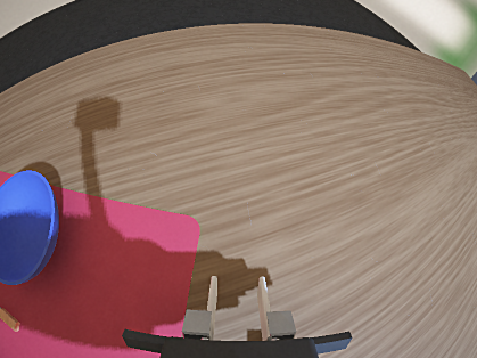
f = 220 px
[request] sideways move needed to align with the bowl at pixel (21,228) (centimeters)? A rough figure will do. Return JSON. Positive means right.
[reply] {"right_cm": -21}
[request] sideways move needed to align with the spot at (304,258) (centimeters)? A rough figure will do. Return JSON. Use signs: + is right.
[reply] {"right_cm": 6}
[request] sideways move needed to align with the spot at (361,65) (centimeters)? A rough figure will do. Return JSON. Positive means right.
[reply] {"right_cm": 23}
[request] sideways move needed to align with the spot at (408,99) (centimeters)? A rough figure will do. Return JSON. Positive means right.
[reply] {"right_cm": 32}
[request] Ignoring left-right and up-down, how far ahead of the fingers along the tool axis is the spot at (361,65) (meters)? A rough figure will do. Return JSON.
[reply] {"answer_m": 0.26}
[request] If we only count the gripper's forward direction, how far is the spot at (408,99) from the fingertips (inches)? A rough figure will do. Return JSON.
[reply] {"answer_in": 9}
